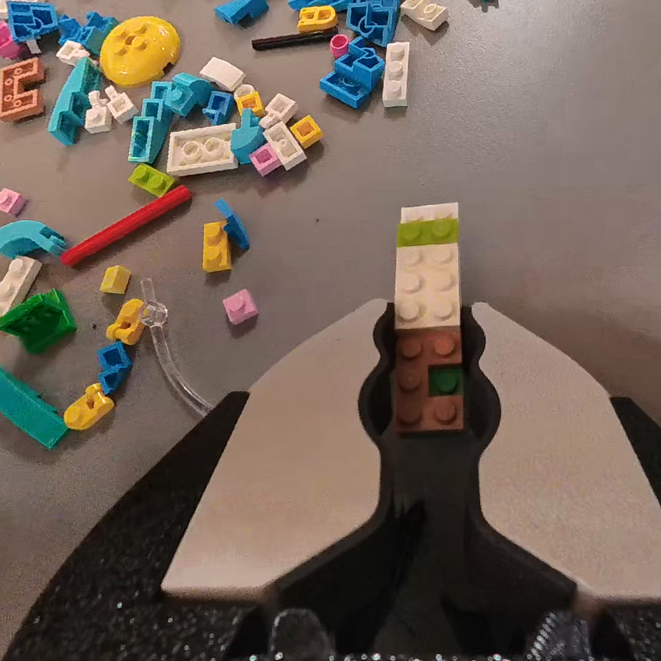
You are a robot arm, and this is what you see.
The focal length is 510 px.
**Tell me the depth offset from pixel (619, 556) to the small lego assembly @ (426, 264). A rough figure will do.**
7 cm

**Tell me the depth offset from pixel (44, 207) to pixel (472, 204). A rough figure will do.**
-5 cm

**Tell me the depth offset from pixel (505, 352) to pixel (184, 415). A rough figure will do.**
6 cm

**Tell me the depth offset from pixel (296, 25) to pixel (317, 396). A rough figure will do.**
-10 cm

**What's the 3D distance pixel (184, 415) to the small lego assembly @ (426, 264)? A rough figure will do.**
9 cm

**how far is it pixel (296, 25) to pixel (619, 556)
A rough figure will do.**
21 cm

